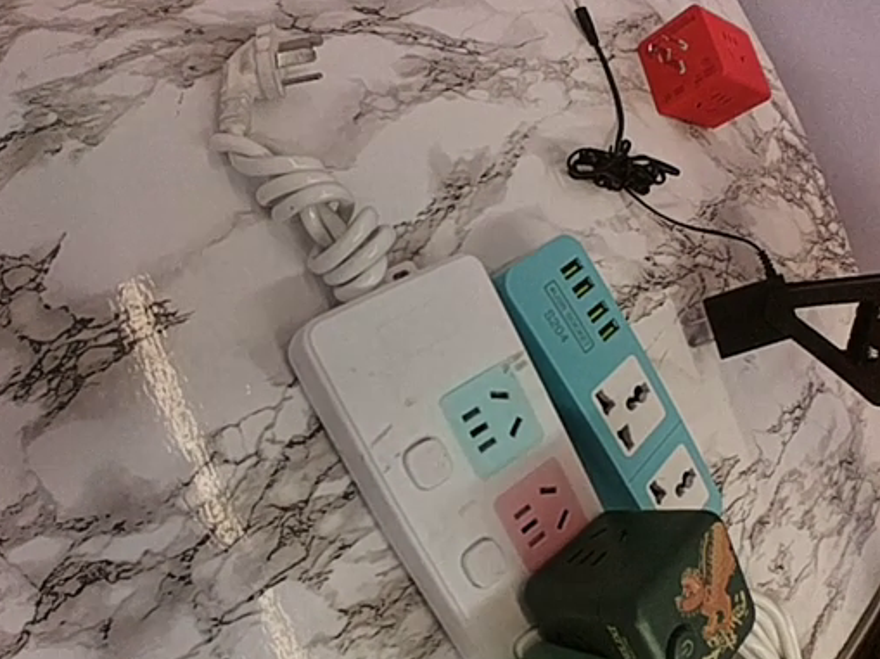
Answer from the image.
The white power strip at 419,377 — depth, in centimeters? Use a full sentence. The camera is separated from the white power strip at 419,377 by 20.0 centimeters.
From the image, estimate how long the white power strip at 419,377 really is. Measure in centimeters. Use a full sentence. In real life, the white power strip at 419,377 is about 11.8 centimeters long.
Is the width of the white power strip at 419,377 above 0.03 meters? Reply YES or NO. YES.
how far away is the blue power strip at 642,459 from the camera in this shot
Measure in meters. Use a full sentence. In camera coordinates, the blue power strip at 642,459 has a depth of 0.250 meters.
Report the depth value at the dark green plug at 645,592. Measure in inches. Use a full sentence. In this image, the depth of the dark green plug at 645,592 is roughly 6.6 inches.
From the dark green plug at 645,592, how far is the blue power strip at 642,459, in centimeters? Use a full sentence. A straight line from the dark green plug at 645,592 to the blue power strip at 642,459 would be 9.2 centimeters long.
